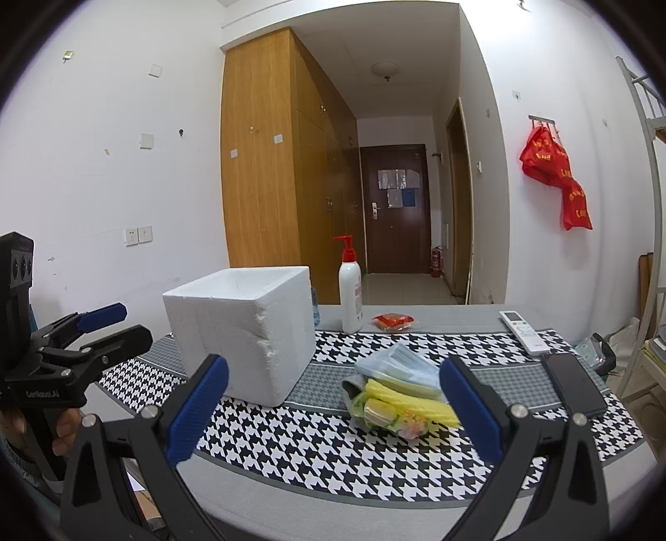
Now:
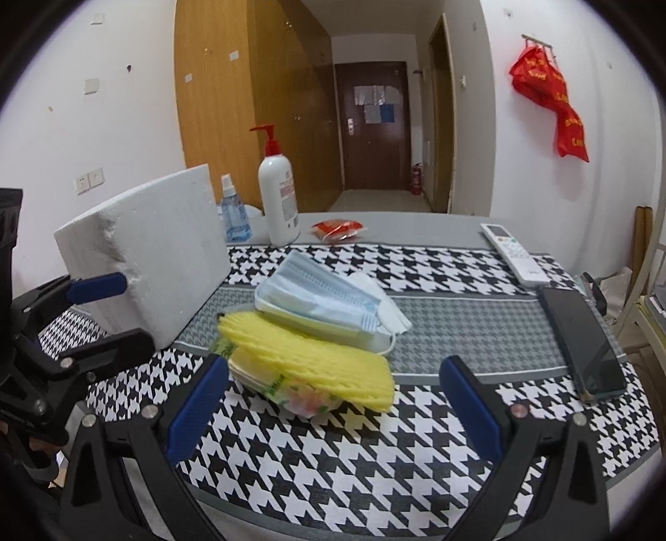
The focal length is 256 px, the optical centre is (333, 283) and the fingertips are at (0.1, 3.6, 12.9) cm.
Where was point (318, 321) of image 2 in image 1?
[413, 384]
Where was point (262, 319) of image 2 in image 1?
[380, 383]
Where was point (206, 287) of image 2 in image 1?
[304, 362]
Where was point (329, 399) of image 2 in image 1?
[424, 426]
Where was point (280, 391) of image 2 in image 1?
[397, 423]
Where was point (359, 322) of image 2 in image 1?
[435, 384]
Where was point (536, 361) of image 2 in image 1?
[540, 401]
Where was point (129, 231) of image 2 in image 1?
[273, 317]
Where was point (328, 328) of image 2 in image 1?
[417, 388]
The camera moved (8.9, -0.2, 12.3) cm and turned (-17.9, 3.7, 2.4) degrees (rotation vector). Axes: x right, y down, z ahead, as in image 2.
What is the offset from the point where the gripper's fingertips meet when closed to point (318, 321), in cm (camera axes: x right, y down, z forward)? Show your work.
Match in image 1: (413, 384)
Lens distortion: too large to triangulate
Estimated depth ≈ 17.9 cm
Right of the camera = (x − centre x) × depth ÷ focal length = (318 − 333) × 17.9 ÷ 256 = -1.0 cm
Down from the camera = (y − centre y) × depth ÷ focal length = (321 − 283) × 17.9 ÷ 256 = 2.7 cm
Offset = (right, down, depth) − fingertips = (-1.0, 2.7, 17.9) − (0.1, 3.6, 12.9) = (-1.1, -0.9, 5.0) cm
Between the fingers? no
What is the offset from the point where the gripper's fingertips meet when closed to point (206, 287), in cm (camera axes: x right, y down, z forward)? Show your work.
Match in image 1: (304, 362)
Lens distortion: too large to triangulate
Estimated depth ≈ 29.6 cm
Right of the camera ≈ -16.1 cm
Down from the camera ≈ 0.6 cm
Offset = (right, down, depth) − fingertips = (-16.1, 0.6, 29.6) − (0.1, 3.6, 12.9) = (-16.2, -3.0, 16.7) cm
Between the fingers? no
